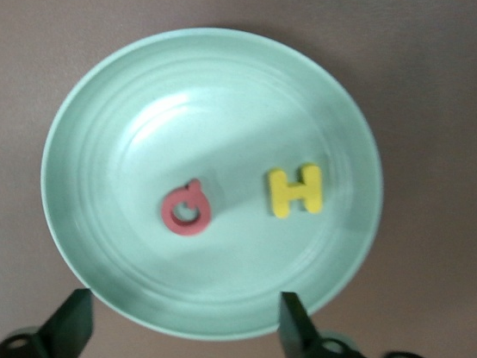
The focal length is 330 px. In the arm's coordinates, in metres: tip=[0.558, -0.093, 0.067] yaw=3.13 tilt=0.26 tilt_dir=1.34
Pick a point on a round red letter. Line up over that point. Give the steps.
Round red letter: pixel (185, 209)
Spot straight below the gripper: (198, 238)
Error right in the image ≈ -0.007 m
Error up in the image ≈ 0.024 m
Image right, in the arm's axes = (cos(yaw), sin(yaw)) = (cos(3.13), sin(3.13)) = (-1.000, 0.012)
Image up, in the arm's axes = (-sin(yaw), cos(yaw)) = (-0.012, -1.000)
Move = error right × image right + error up × image up = -0.007 × (-1.000, 0.012) + 0.024 × (-0.012, -1.000) = (0.007, -0.024) m
Target = tip + move = (0.558, -0.093) + (0.007, -0.024) = (0.565, -0.117) m
Distance to move = √(0.007² + (-0.024)²) = 0.025 m
Lined up to begin with (within 0.02 m)? 0.025 ≥ 0.02, so no
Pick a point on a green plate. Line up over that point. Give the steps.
Green plate: pixel (84, 232)
Spot straight below the gripper: (198, 238)
Error right in the image ≈ -0.076 m
Error up in the image ≈ 0.008 m
Image right, in the arm's axes = (cos(yaw), sin(yaw)) = (cos(3.13), sin(3.13)) = (-1.000, 0.012)
Image up, in the arm's axes = (-sin(yaw), cos(yaw)) = (-0.012, -1.000)
Move = error right × image right + error up × image up = -0.076 × (-1.000, 0.012) + 0.008 × (-0.012, -1.000) = (0.076, -0.009) m
Target = tip + move = (0.558, -0.093) + (0.076, -0.009) = (0.634, -0.102) m
Distance to move = √(0.076² + (-0.009)²) = 0.077 m
Lined up to begin with (within 0.02 m)? 0.077 ≥ 0.02, so no
